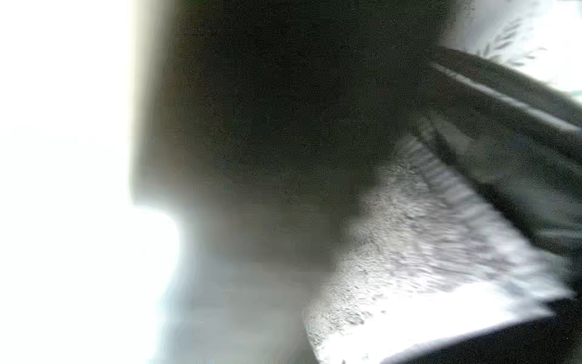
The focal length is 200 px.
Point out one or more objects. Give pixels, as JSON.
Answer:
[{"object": "towel", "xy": [425, 236]}]

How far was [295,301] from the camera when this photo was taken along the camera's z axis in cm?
12.0

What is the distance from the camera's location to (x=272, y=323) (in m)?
0.07

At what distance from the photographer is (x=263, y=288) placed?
11.9cm

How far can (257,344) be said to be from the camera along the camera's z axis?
60mm
